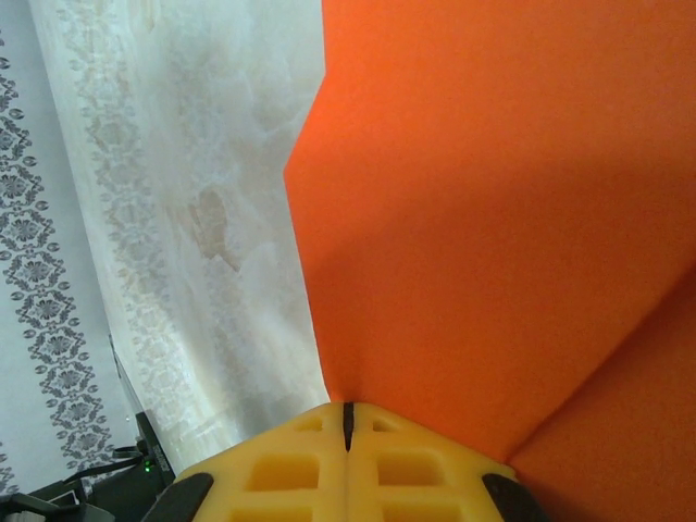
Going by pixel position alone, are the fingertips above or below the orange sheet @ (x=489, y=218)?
below

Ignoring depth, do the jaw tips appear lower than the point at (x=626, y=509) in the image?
no

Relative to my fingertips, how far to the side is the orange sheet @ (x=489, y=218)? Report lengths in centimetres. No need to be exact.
2 to the right

